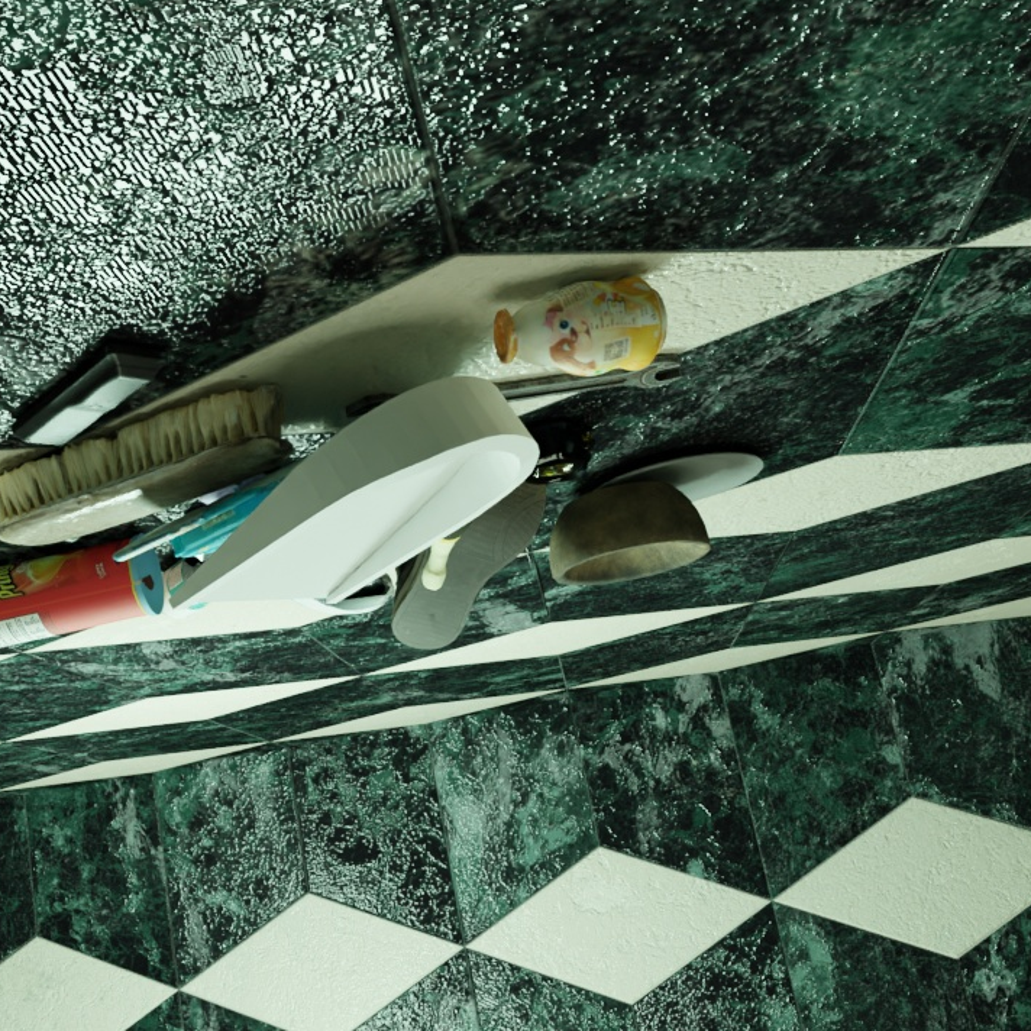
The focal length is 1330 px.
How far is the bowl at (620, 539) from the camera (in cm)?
137.0
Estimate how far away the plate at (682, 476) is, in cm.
136.6
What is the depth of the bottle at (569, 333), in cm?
88.2
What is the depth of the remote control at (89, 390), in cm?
92.5
